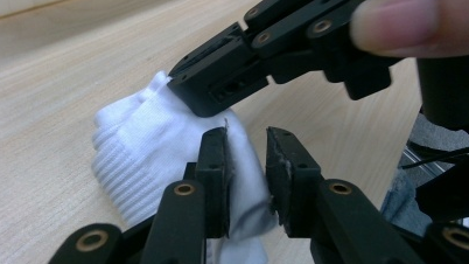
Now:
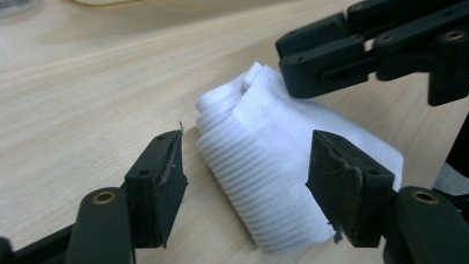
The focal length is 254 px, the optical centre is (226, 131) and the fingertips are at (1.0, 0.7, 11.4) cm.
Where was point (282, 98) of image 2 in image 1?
[186, 115]
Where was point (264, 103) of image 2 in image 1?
[160, 119]
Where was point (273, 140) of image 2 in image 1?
[167, 163]
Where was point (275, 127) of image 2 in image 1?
[172, 148]
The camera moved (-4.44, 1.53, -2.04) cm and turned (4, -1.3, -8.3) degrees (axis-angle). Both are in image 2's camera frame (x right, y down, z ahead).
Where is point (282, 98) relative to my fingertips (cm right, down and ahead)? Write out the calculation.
Same point in image 1: (186, 115)
Lens distortion: small
Corrected for the turn = (186, 115) rotated by (-4, 1.3, 8.3) degrees = (193, 128)
Parallax in x = 193 - 282 = -89 px
Pixels from centre = 193 - 226 = -33 px
Depth = (focal length * move right - pixels from centre * move ahead) / parallax = (254 * (-4.44) - (-33) * (-2.04)) / (-89) = (-1127.76 - 67.32) / (-89) = -1195.08 / (-89) = 13.4 cm
Right of the camera = (x - centre x) * depth / focal length = (282 - 226) * 13.4 / 254 = 3.0 cm
Down from the camera = (y - centre y) * depth / focal length = (98 - 131) * 13.4 / 254 = -1.7 cm
From the fingertips = (right, down, depth) - fingertips = (3.0, -1.7, 13.4) - (1.0, 0.7, 11.4) = (2.0, -2.4, 2.0) cm
Between the fingers? no
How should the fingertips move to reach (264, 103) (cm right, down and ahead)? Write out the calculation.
Same point in image 1: (160, 119)
Lens distortion: small
Corrected for the turn = (160, 119) rotated by (-4, 1.3, 8.3) degrees = (167, 128)
Parallax in x = 167 - 264 = -97 px
Pixels from centre = 167 - 226 = -59 px
Depth = (focal length * move right - pixels from centre * move ahead) / parallax = (254 * (-4.44) - (-59) * (-2.04)) / (-97) = (-1127.76 - 120.36) / (-97) = -1248.12 / (-97) = 12.9 cm
Right of the camera = (x - centre x) * depth / focal length = (264 - 226) * 12.9 / 254 = 1.9 cm
Down from the camera = (y - centre y) * depth / focal length = (103 - 131) * 12.9 / 254 = -1.4 cm
From the fingertips = (right, down, depth) - fingertips = (1.9, -1.4, 12.9) - (1.0, 0.7, 11.4) = (0.9, -2.1, 1.5) cm
Between the fingers? no
